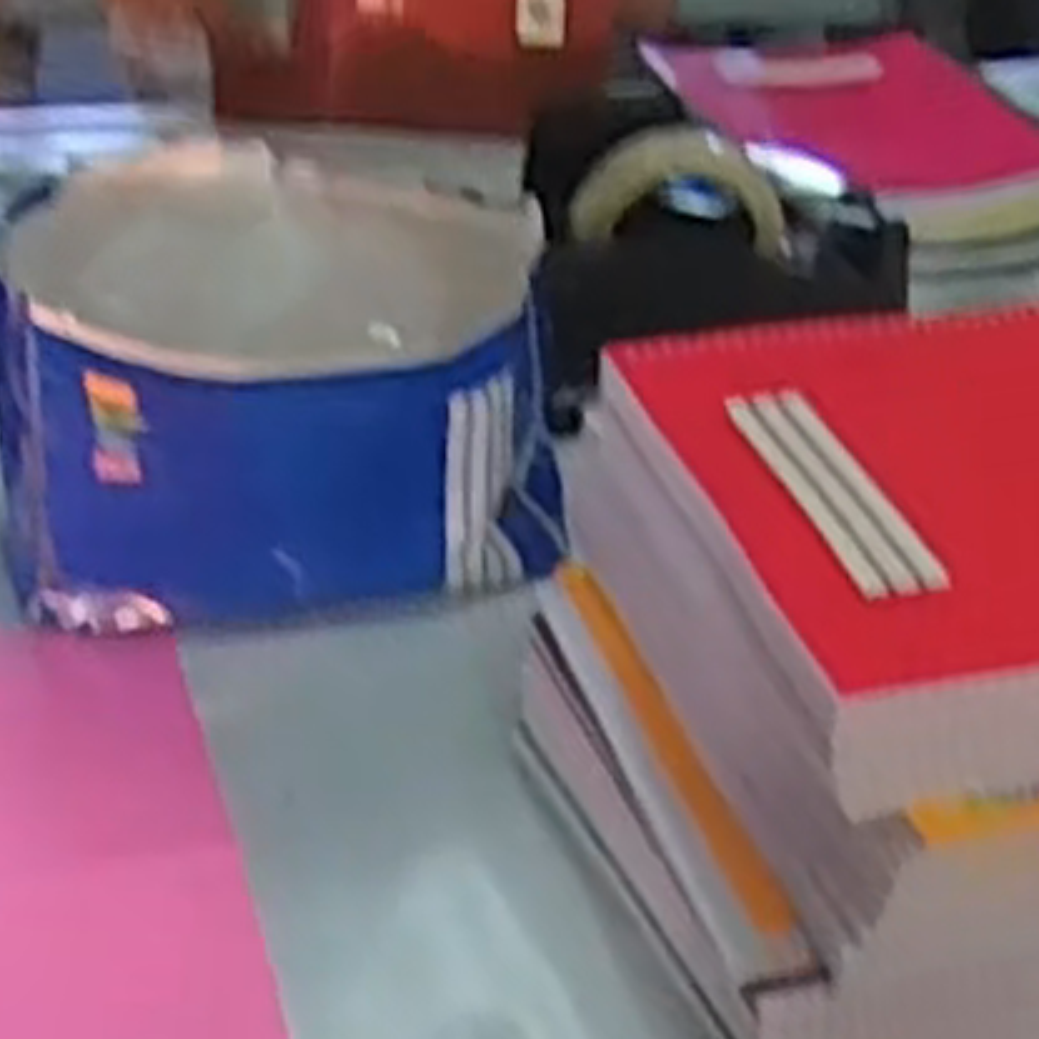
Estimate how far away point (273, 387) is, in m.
0.742
